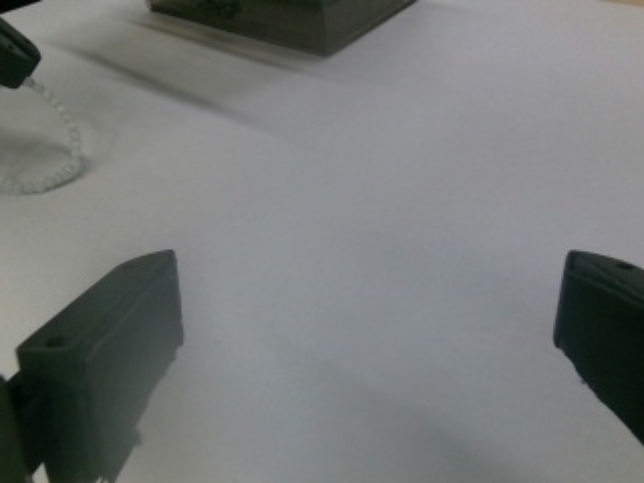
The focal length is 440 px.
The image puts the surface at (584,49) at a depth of 11.4 inches.
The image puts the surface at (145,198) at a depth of 9.1 inches.
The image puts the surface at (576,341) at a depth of 3.1 inches.
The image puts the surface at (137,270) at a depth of 3.3 inches.
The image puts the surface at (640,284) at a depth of 2.8 inches.
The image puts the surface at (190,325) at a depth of 6.8 inches.
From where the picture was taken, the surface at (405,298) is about 6.7 inches away.
